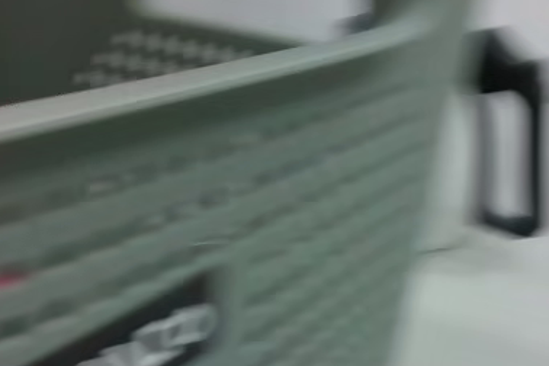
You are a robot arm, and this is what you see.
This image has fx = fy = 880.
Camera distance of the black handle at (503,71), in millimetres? 443
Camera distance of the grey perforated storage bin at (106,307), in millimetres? 168
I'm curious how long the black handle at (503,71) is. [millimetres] 98
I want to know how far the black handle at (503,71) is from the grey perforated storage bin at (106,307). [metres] 0.331
